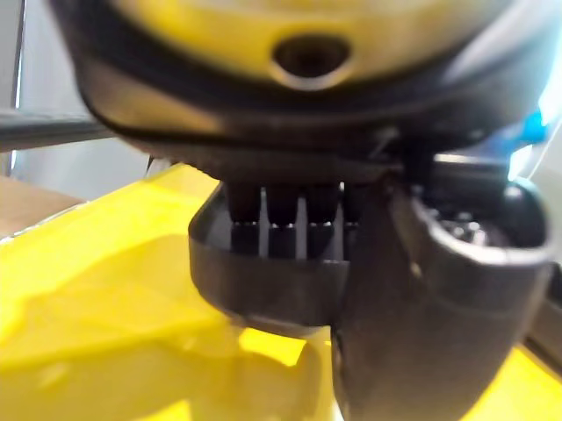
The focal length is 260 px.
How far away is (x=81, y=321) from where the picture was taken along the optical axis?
0.402 feet

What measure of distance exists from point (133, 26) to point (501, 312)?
0.243 feet

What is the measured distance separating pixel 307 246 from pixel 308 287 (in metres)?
0.01

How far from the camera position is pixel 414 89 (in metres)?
0.04

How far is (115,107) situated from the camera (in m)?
0.05

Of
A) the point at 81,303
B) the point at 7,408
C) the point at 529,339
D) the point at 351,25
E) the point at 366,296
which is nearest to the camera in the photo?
the point at 351,25

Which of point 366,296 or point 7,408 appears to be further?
point 7,408

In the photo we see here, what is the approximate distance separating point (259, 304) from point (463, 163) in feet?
0.23

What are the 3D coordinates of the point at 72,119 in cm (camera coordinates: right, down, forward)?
(-14.6, -7.0, 17.4)

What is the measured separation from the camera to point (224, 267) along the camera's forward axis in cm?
8.7

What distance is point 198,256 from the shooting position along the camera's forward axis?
0.09 m

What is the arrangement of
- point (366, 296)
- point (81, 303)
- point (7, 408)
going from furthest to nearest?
point (81, 303) > point (7, 408) > point (366, 296)

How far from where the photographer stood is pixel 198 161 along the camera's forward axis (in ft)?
0.21

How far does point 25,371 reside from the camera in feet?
0.32

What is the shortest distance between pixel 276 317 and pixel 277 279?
0.048ft

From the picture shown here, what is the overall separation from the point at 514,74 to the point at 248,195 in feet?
0.22

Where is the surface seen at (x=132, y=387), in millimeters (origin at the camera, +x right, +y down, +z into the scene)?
(-64, 65, 105)

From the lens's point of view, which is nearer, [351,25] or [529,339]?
[351,25]

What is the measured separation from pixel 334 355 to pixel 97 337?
0.355 ft

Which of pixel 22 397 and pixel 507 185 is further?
pixel 22 397

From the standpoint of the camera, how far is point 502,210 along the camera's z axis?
1.85 inches

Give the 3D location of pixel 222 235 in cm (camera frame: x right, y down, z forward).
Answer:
(-2.4, 0.4, 9.1)

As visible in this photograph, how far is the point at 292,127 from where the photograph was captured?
4.7cm
